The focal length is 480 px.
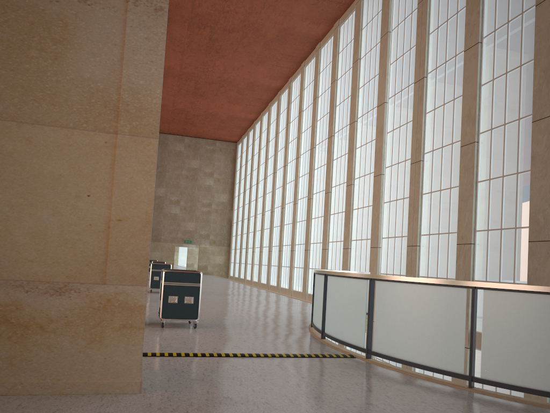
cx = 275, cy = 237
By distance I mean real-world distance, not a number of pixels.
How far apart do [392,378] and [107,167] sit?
5809mm

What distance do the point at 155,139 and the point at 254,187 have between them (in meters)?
43.7

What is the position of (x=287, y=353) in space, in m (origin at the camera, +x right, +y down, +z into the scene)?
(0.26, 2.45, 10.09)

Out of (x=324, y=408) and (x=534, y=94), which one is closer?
(x=324, y=408)

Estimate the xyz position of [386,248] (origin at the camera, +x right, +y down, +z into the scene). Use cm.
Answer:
(517, 49, 2205)

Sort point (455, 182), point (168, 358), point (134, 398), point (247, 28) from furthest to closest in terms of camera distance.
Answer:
point (247, 28) > point (455, 182) > point (168, 358) > point (134, 398)

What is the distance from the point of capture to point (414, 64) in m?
20.5

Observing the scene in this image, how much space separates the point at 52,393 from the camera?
6.18 meters

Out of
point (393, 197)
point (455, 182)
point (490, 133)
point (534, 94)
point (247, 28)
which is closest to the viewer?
point (534, 94)

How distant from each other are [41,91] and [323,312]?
27.1 ft

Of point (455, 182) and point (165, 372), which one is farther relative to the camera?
point (455, 182)

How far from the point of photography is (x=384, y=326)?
9.47m

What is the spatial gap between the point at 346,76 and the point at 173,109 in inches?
1039

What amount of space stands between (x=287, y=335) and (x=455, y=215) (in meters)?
8.56

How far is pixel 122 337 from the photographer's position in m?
6.46

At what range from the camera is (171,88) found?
4372 centimetres

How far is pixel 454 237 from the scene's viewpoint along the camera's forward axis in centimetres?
1728

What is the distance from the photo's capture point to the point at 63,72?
253 inches

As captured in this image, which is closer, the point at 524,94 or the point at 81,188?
the point at 81,188

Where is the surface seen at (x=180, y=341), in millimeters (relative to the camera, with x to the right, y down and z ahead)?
(-2133, 2339, 10755)

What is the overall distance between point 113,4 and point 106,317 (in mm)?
4320

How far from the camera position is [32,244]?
20.5ft

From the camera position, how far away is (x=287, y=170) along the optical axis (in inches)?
1526
